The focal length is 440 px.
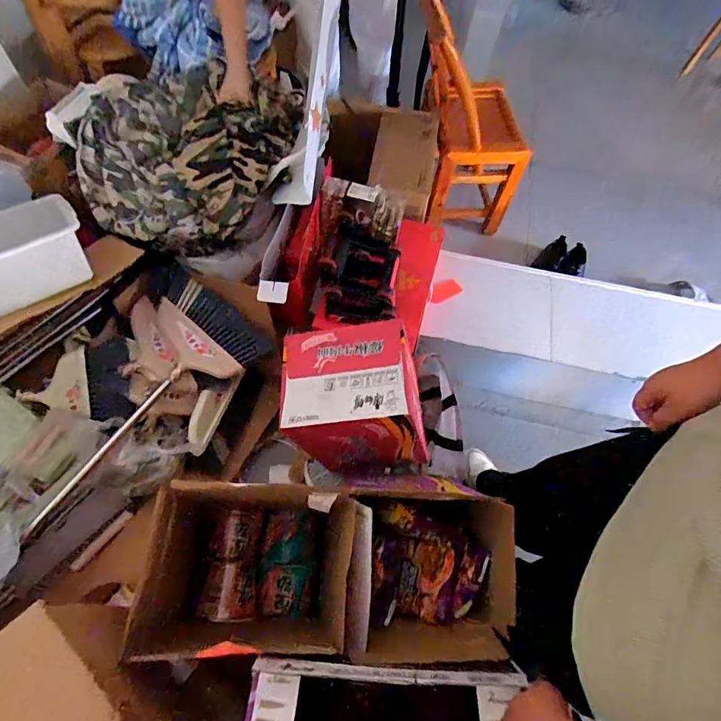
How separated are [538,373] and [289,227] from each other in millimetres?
794

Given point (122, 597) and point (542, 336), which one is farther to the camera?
point (542, 336)

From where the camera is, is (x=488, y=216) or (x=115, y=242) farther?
(x=488, y=216)

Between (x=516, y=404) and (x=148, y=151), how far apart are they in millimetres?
1171

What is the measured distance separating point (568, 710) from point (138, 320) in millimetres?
1064

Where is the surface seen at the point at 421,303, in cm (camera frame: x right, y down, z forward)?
(16.6, -15.6, 119.7)

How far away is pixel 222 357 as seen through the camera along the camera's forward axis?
40.43 inches

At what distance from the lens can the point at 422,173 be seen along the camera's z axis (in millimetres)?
1403

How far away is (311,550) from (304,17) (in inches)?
55.20

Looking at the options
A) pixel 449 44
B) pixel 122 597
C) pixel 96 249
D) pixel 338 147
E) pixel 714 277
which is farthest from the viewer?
pixel 714 277

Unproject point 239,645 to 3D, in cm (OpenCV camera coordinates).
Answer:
(-15.9, 37.4, 58.2)

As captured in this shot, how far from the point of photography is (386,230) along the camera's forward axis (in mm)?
1099

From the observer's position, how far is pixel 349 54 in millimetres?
1467

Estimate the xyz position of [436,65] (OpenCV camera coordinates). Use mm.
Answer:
(198, -770, 1149)

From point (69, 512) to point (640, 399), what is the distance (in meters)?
1.16

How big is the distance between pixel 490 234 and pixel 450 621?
4.279ft

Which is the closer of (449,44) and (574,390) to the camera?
(449,44)

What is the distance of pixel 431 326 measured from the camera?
3.911ft

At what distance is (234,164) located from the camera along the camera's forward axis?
0.97 meters

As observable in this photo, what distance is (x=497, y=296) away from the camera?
125.6cm

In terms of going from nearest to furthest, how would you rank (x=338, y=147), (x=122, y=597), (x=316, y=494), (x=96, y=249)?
(x=316, y=494), (x=122, y=597), (x=96, y=249), (x=338, y=147)

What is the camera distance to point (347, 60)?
1.50 metres

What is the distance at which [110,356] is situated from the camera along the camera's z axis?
3.349 feet
